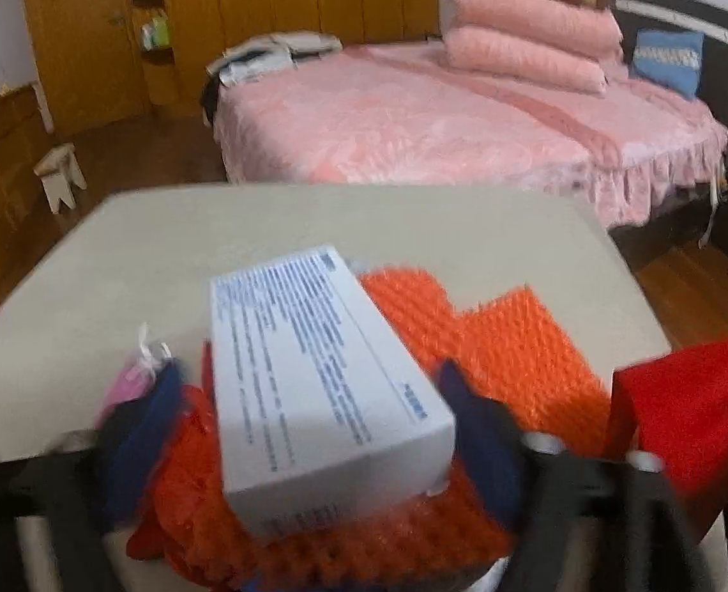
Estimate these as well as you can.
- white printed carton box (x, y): (322, 383)
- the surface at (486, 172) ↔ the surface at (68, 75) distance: 363.8cm
